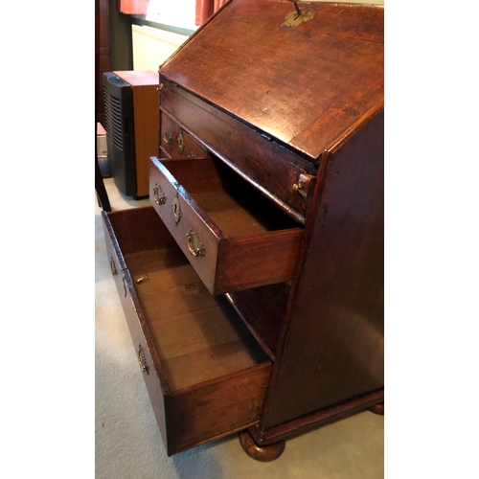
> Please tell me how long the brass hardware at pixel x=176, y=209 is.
0.08 m
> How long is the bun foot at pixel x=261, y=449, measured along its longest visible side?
0.13 m
